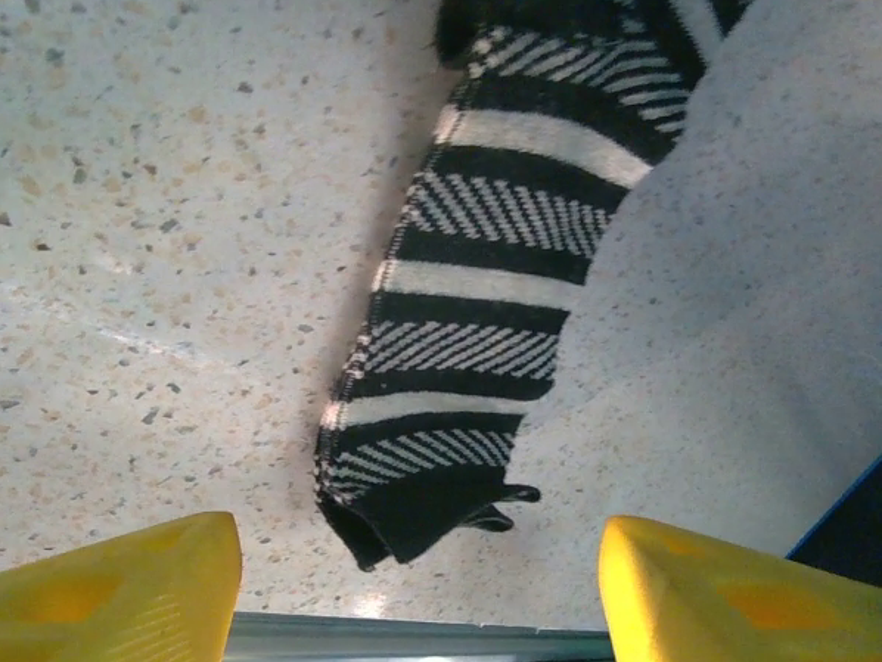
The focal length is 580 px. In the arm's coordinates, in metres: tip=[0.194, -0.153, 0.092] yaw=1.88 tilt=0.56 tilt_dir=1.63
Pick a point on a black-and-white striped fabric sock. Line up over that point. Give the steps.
Black-and-white striped fabric sock: at (565, 109)
Where the gripper would land: (256, 310)
Offset right in the picture ~ 0.085 m
Offset up in the picture ~ 0.044 m
Picture right, in the arm's axes = (cos(yaw), sin(yaw)) = (cos(1.88), sin(1.88)) = (-0.304, 0.953)
Picture up, in the arm's axes = (-sin(yaw), cos(yaw)) = (-0.953, -0.304)
Move = offset right * picture right + offset up * picture up = 0.085 * (-0.304, 0.953) + 0.044 * (-0.953, -0.304) = (-0.068, 0.068) m
Target = tip + move = (0.194, -0.153) + (-0.068, 0.068) = (0.126, -0.085) m
Length of the move = sqrt((-0.068)**2 + 0.068**2) = 0.096 m
Lined up before the move (within 0.02 m)? 0.096 >= 0.02, so no
